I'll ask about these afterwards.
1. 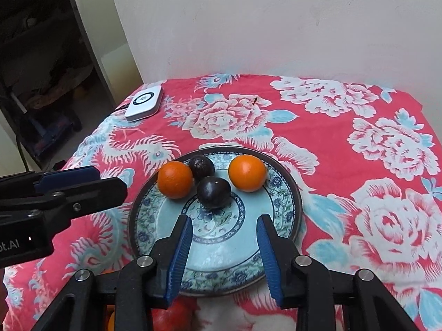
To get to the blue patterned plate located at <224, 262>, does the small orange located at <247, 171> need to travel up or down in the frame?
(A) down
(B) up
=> A
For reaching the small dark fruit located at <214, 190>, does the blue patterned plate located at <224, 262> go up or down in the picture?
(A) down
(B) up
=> B
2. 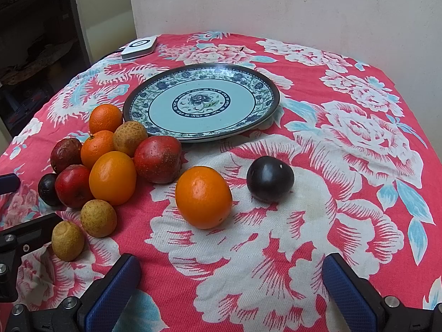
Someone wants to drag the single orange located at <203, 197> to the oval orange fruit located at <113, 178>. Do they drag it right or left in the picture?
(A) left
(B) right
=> A
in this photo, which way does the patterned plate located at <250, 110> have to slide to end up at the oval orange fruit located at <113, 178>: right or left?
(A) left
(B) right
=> A
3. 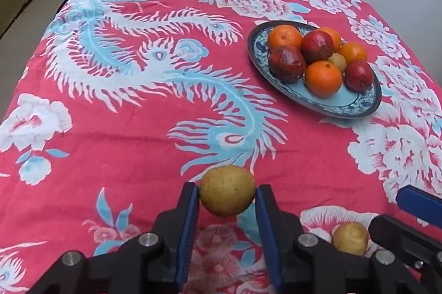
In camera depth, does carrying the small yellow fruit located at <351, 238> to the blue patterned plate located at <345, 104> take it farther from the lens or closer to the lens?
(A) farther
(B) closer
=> A
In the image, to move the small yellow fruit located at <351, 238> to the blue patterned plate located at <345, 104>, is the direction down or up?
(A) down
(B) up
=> B
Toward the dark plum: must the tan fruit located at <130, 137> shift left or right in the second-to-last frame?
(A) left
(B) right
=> B
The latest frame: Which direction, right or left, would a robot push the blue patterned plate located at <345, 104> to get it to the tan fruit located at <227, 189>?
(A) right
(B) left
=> B
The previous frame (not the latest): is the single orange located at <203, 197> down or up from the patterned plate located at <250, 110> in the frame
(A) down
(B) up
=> A
